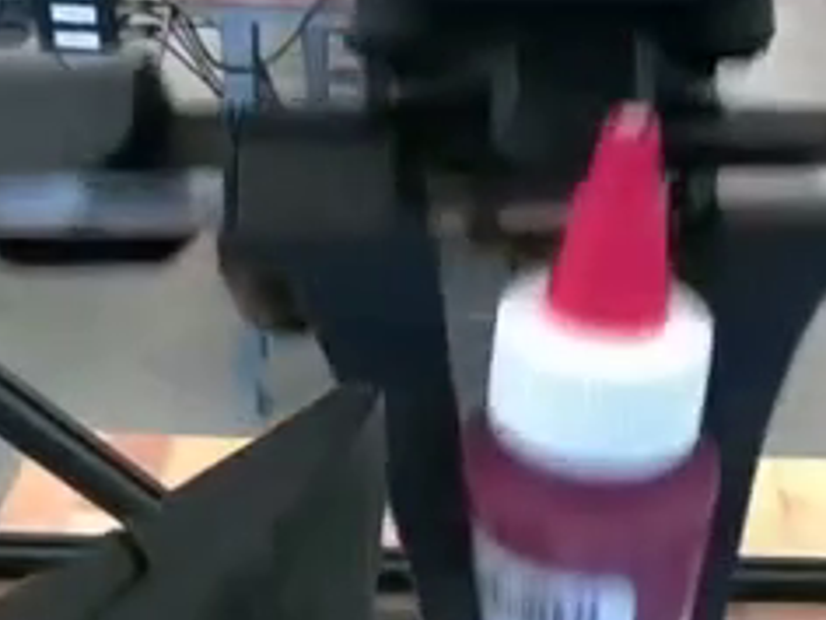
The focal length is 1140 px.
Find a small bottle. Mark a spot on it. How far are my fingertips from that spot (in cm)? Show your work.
Where the fingertips would meet: at (659, 438), depth: about 10.9 cm
Small bottle: at (572, 551), depth: about 13.6 cm
Ahead = object depth - fingertip depth = 13.6 - 10.9 = 2.7 cm
Right of the fingertips: about -0.8 cm
Down from the fingertips: about 1.8 cm
Distance = sqrt(ahead^2 + right^2 + down^2) = sqrt(2.7^2 + (-0.8)^2 + 1.8^2) = 3.3 cm
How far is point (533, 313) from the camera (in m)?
0.136
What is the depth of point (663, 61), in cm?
16.6
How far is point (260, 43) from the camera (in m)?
1.760
